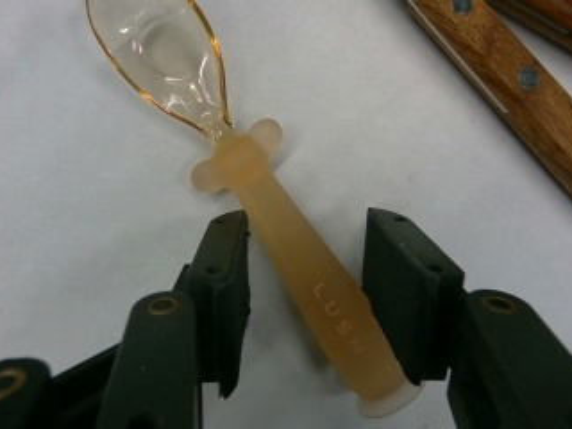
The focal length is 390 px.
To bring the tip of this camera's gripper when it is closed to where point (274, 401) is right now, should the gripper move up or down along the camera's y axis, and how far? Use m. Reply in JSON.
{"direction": "down", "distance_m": 0.045}

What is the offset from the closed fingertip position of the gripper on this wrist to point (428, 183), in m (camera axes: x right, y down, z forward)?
(0.035, -0.017, 0.000)

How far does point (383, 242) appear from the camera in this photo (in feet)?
0.28

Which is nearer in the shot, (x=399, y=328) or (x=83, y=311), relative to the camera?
(x=399, y=328)

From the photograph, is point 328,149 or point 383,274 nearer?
point 383,274

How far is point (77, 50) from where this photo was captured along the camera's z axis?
0.352ft

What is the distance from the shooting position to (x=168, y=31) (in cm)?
11.0

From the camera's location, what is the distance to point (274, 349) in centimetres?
10.8

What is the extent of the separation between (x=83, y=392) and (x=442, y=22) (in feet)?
0.39

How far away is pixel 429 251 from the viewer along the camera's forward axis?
76 mm

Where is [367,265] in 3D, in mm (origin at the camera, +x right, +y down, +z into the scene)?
(20, 12, 96)

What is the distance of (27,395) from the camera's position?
4.9 centimetres

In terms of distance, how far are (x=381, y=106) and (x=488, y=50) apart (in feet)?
0.10

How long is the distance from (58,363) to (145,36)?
0.309 feet

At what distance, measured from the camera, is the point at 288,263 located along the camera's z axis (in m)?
0.10

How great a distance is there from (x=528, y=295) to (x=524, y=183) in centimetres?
3.3

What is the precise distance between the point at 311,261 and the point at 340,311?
1.5 cm

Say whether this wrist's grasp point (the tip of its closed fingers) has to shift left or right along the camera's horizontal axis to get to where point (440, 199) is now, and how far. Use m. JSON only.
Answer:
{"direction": "right", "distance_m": 0.039}

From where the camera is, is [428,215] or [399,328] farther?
[428,215]

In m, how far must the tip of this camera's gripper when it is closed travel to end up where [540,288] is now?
0.07

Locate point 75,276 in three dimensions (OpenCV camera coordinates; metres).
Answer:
(-0.058, 0.017, 0.105)

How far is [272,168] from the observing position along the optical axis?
0.362 feet

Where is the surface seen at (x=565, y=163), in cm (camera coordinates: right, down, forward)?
(7.6, -1.4, 10.7)

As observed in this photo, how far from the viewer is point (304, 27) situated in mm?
113
